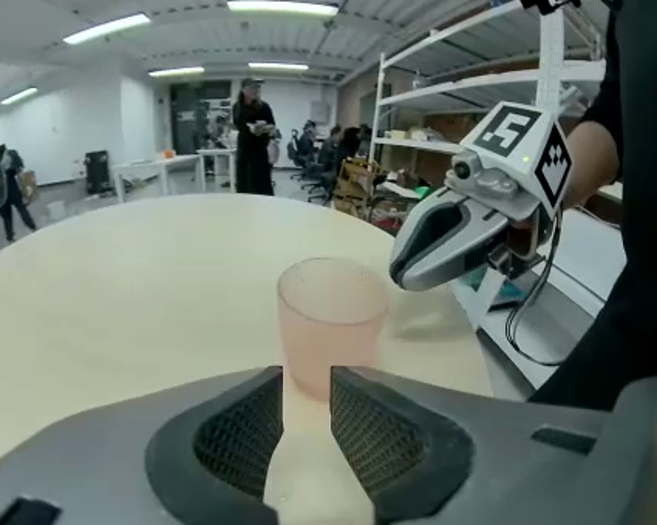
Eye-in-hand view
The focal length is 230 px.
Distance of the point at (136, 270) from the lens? 0.31 metres.
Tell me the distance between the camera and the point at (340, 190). I'd estimate 2.86 metres.
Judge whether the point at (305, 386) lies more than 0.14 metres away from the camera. yep
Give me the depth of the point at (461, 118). About 1.96 metres from the camera.
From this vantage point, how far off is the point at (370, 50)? 3.68 metres, roughly.
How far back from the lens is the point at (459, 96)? Its depth is about 1.49 metres.
